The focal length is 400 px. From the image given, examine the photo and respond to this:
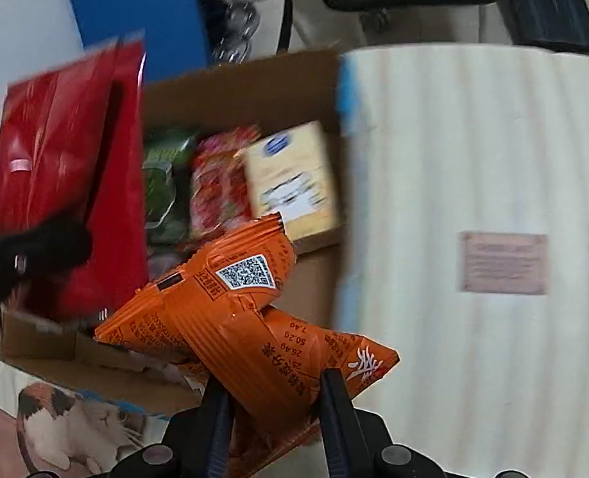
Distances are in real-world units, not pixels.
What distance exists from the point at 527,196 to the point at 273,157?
20.0 centimetres

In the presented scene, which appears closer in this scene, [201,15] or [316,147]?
[316,147]

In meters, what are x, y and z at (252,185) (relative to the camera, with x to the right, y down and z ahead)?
(-0.030, -0.039, 0.286)

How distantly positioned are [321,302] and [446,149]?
16.2cm

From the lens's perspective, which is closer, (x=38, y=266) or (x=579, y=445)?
(x=38, y=266)

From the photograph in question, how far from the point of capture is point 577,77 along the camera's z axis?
0.898 ft

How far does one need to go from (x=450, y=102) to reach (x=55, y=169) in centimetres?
30.3

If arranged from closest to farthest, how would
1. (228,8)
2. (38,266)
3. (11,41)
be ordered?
1. (38,266)
2. (11,41)
3. (228,8)

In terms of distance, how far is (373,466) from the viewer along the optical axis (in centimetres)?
7.4

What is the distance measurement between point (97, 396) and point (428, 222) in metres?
0.275

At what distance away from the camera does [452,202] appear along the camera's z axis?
0.953 ft

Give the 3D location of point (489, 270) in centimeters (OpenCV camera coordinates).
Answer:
(14.6, 2.0, 26.9)

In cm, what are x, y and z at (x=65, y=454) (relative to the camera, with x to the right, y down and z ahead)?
(-26.9, 24.8, 35.3)

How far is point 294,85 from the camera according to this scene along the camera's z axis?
0.274m

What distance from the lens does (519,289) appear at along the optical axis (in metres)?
0.258

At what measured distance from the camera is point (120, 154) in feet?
0.469

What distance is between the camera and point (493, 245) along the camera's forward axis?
0.892ft

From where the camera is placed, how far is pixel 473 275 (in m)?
0.272

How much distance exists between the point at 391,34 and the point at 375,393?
117.9cm

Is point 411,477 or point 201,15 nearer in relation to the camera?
point 411,477

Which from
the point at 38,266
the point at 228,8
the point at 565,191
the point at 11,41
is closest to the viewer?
the point at 38,266

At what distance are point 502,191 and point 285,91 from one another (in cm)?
18.4

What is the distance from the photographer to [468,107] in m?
0.304
